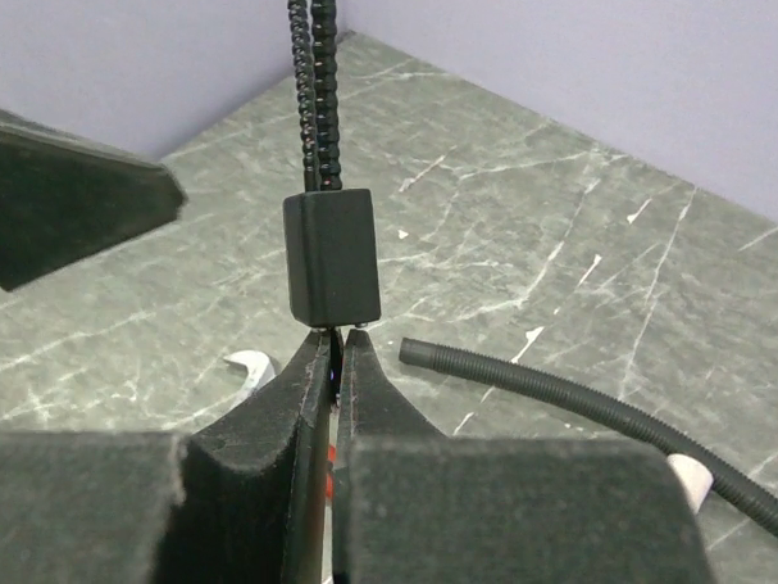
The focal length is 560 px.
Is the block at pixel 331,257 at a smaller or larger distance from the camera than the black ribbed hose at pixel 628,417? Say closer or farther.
closer
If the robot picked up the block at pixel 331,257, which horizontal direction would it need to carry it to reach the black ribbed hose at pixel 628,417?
right
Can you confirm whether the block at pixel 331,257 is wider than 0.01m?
yes
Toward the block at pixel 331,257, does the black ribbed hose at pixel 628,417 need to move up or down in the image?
up
